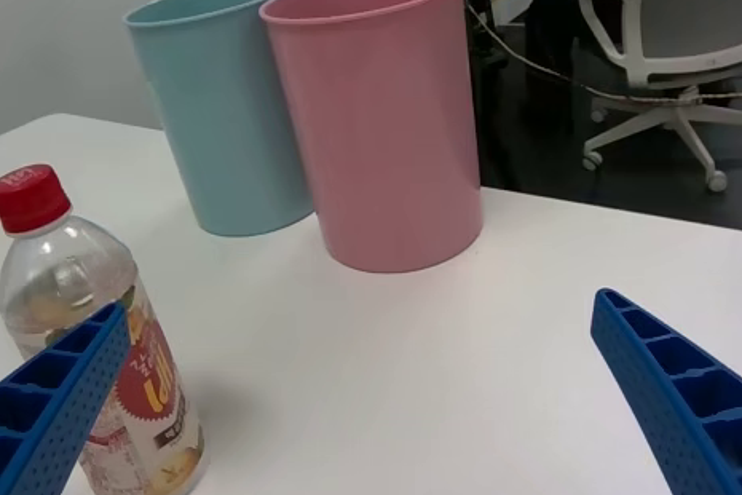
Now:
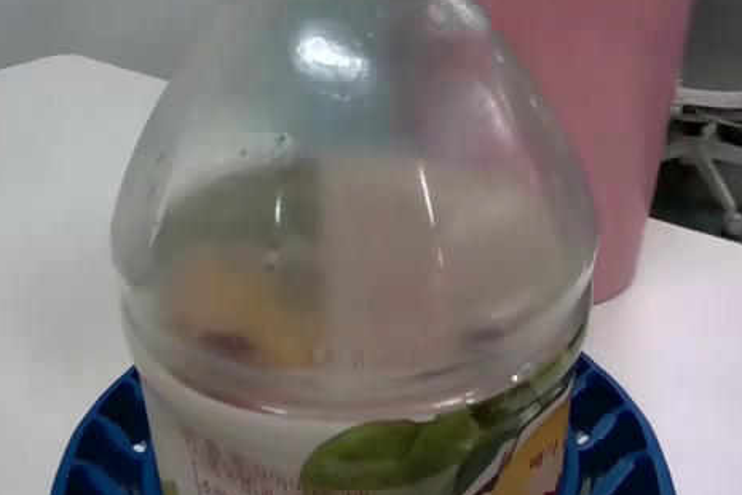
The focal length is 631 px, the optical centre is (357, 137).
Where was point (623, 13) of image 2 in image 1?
[380, 47]
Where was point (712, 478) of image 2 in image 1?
[477, 370]
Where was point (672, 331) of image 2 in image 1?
[486, 274]
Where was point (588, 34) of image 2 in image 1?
[359, 65]
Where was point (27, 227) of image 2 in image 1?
hidden
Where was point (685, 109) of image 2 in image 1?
[650, 78]
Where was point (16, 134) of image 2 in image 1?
hidden
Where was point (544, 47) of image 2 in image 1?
[333, 77]
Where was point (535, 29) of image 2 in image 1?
[323, 66]
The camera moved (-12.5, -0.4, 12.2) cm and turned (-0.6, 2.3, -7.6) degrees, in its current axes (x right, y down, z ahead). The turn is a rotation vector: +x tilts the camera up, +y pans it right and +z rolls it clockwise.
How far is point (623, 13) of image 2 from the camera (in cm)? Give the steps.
Same point in image 1: (380, 47)
Lens distortion: small
Corrected for the turn = (380, 47) rotated by (0.6, -2.3, 7.6) degrees = (367, 43)
Disparity in x = 367 − 623 = -256 px
Pixels from centre = 367 − 357 = 10 px
Depth = (focal length × move right − pixels from centre × move ahead) / disparity = (631 × (-12.5) − 10 × 12.2) / (-256) = (-7887.5 − 122) / (-256) = -8009.5 / (-256) = 31.3 cm
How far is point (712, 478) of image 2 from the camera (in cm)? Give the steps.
Same point in image 1: (477, 370)
Lens distortion: small
Corrected for the turn = (477, 370) rotated by (0.6, -2.3, 7.6) degrees = (420, 373)
Disparity in x = 420 − 712 = -292 px
Pixels from centre = 420 − 357 = 63 px
Depth = (focal length × move right − pixels from centre × move ahead) / disparity = (631 × (-12.5) − 63 × 12.2) / (-292) = (-7887.5 − 768.6) / (-292) = -8656.1 / (-292) = 29.6 cm
